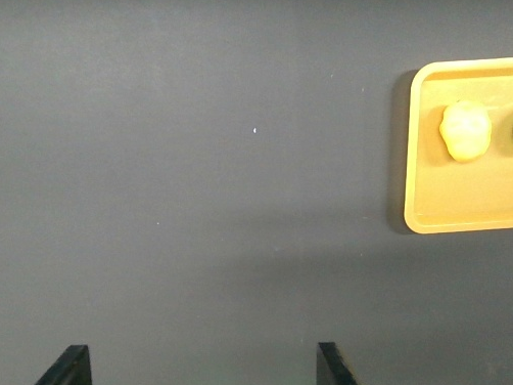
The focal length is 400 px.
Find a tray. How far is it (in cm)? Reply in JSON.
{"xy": [503, 189], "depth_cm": 65.5}
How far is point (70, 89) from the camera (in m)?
0.61
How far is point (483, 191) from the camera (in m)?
0.66
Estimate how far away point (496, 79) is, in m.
0.61
